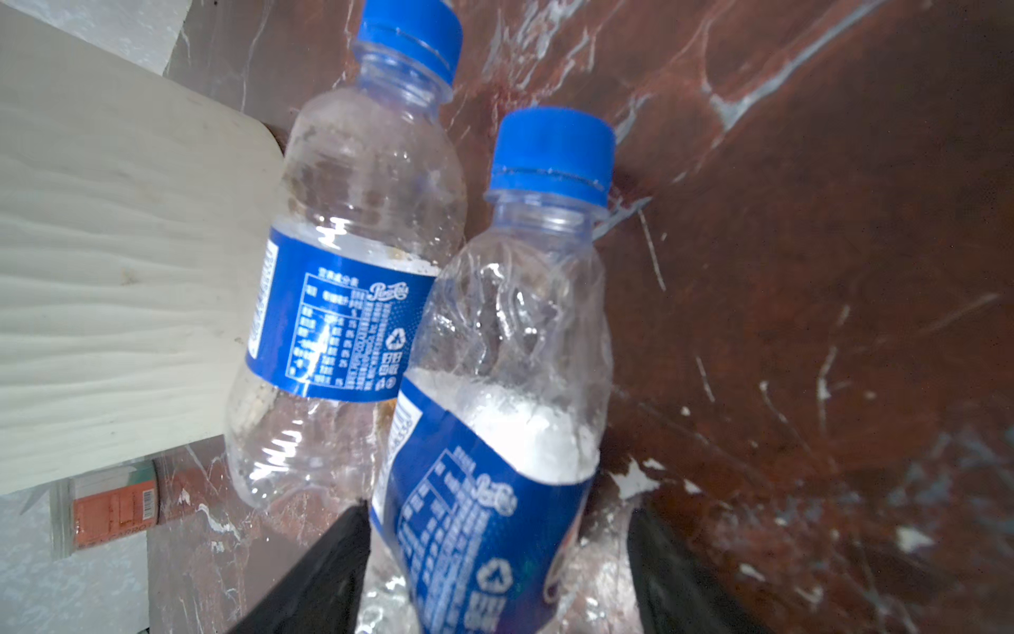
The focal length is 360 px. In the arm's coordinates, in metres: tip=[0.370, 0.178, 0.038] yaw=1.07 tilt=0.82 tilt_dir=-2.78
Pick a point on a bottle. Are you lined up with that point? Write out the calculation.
Bottle: pixel (367, 232)
Going straight down, the gripper lands at: (489, 523)
Gap right in the image ~ -0.030 m
Gap up in the image ~ 0.074 m
Image right, in the arm's axes = (cos(yaw), sin(yaw)) = (cos(1.07), sin(1.07)) = (0.480, 0.877)
Image up, in the arm's axes = (-sin(yaw), cos(yaw)) = (-0.877, 0.480)
Move = gap right * image right + gap up * image up = -0.030 * (0.480, 0.877) + 0.074 * (-0.877, 0.480) = (-0.079, 0.009) m
Target = tip + move = (0.370, 0.178) + (-0.079, 0.009) = (0.291, 0.187) m
Distance to move = sqrt((-0.079)**2 + 0.009**2) = 0.080 m
Lined up (within 0.02 m)? 0.080 >= 0.02, so no
